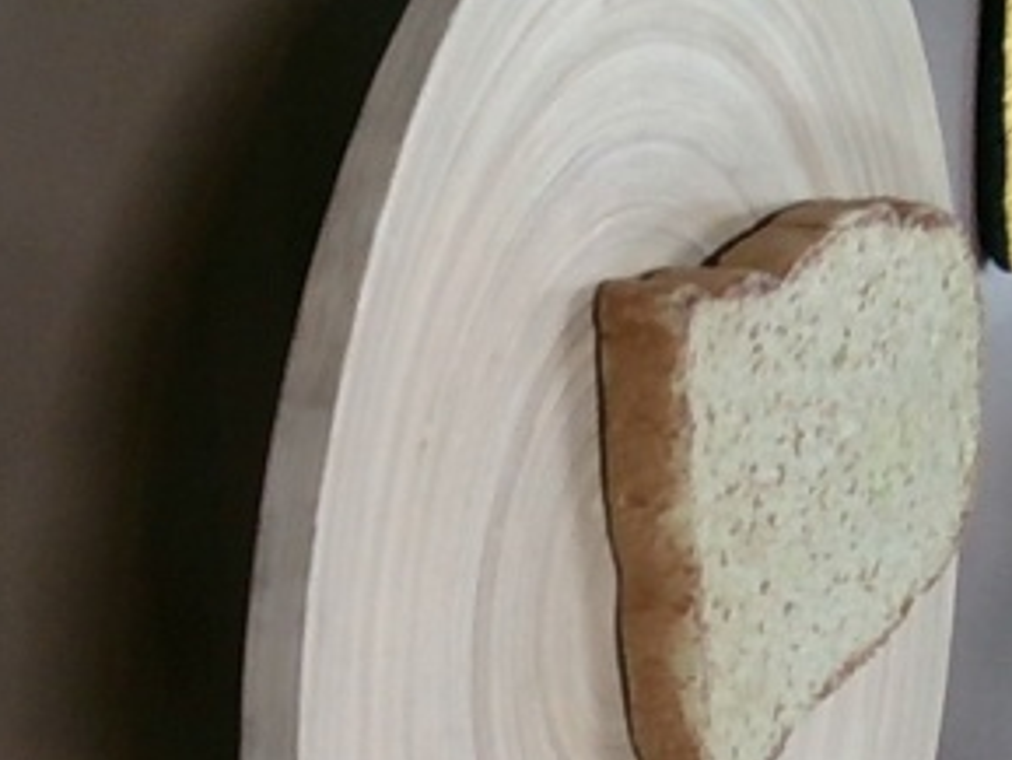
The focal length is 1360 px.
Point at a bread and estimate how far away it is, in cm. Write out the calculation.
Location: (793, 383)
Edge pixels: (782, 213), (807, 714)
Apparent size = √((807 − 782)² + (714 − 213)²) = 502 px
Physical size ≈ 11.2 cm
Distance from the camera = focal length × physical size / apparent size = 1360 × 11.2 / 502 = 30.3 cm
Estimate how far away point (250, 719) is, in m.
0.142
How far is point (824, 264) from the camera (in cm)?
28.4
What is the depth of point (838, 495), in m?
0.306
